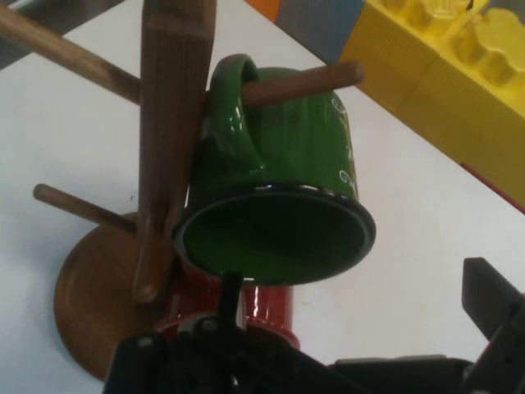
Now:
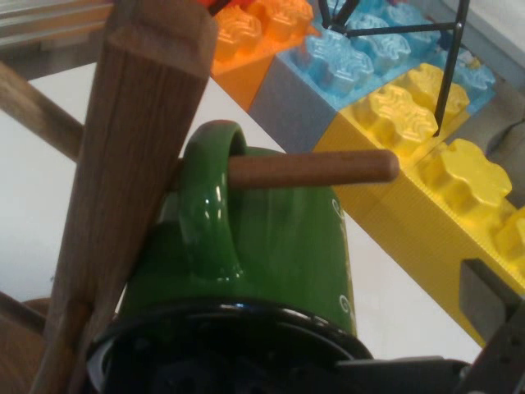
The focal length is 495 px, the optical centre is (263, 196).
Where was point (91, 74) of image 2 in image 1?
[123, 13]
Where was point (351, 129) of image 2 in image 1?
[380, 17]
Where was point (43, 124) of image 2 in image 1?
[113, 83]
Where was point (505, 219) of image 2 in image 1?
out of view
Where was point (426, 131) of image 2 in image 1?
[457, 6]
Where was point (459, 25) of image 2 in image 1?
out of view
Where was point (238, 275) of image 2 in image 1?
[262, 167]
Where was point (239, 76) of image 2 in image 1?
out of view
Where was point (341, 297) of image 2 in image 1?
[341, 172]
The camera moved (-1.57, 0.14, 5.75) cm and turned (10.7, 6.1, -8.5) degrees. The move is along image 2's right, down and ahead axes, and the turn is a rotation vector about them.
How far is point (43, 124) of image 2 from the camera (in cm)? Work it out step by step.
Match in image 1: (113, 83)
Lens distortion: small
Corrected for the turn = (113, 83) rotated by (-10.7, -6.1, 8.5) degrees = (71, 150)
Parallax in x = 71 - 43 = 28 px
Pixels from centre = 71 - 263 = -192 px
Depth = (focal length * move right - pixels from centre * move ahead) / parallax = (495 * (-1.57) - (-192) * 5.75) / 28 = (-777.15 - (-1104)) / 28 = 326.85 / 28 = 11.7 cm
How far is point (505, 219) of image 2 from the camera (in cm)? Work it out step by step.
Match in image 1: out of view, so can't triangulate
Depth ≈ 86.5 cm
